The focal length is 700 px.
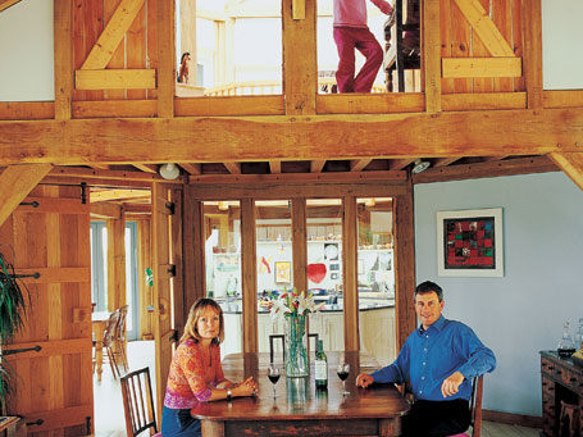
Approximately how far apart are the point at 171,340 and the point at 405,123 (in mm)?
3192

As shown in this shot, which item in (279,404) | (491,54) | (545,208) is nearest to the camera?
(279,404)

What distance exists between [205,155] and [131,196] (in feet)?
20.5

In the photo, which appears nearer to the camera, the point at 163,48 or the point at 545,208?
the point at 163,48

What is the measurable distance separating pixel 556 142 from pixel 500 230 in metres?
1.96

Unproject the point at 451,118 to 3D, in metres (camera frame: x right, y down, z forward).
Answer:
(1.12, -0.70, 4.90)

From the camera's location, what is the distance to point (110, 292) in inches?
473

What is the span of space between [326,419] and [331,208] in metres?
3.87

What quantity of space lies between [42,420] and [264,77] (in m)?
7.60

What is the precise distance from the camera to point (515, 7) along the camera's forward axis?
195 inches

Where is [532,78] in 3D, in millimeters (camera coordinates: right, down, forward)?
(1681, -974, 4892)

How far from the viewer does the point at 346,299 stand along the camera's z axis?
738cm

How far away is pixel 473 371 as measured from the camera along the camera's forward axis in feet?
13.7

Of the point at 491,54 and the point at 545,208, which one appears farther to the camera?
the point at 545,208

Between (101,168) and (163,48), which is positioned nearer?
(163,48)

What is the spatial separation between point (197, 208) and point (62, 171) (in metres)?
1.56

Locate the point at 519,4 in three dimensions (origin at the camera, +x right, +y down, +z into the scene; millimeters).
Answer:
(1608, -1508, 4956)

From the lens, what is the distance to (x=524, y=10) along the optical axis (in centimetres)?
492

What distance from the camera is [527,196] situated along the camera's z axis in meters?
6.56

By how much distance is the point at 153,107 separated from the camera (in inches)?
196

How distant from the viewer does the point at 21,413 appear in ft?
20.5

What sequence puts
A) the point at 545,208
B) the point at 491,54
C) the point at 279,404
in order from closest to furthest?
the point at 279,404
the point at 491,54
the point at 545,208

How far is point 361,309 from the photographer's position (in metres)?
7.43
